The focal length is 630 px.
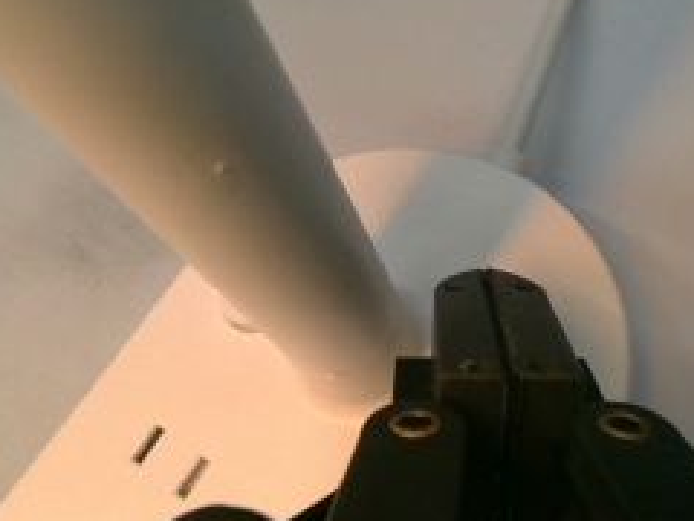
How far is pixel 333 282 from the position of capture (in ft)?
0.275

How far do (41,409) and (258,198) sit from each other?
13.8 centimetres

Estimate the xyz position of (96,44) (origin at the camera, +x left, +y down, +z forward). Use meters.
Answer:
(0.018, -0.016, 0.049)

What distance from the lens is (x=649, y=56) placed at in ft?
0.554

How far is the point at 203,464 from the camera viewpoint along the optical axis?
0.121 metres

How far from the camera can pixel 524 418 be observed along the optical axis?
7.2 cm

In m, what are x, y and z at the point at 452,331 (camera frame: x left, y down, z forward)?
(-0.014, 0.010, 0.083)

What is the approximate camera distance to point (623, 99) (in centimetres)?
16.4

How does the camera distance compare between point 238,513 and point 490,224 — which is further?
point 490,224

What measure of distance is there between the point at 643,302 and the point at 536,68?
0.076 meters

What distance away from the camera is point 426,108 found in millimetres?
183

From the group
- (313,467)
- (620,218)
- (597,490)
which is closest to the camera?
(597,490)

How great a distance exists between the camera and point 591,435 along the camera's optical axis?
0.065 metres

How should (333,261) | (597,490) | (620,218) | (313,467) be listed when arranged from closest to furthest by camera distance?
1. (597,490)
2. (333,261)
3. (313,467)
4. (620,218)

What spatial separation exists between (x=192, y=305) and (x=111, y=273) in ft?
0.207

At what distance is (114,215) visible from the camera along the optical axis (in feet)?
0.661

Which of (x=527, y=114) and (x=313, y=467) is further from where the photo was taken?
(x=527, y=114)

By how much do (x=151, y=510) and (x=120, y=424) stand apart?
2.0 centimetres

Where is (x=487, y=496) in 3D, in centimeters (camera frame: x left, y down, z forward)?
(-1.7, 2.9, 7.5)

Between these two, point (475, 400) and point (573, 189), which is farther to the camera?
point (573, 189)

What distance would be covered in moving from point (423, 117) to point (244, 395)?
9.9 centimetres

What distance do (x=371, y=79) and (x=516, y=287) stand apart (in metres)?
0.117

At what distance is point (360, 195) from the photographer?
13.8 centimetres
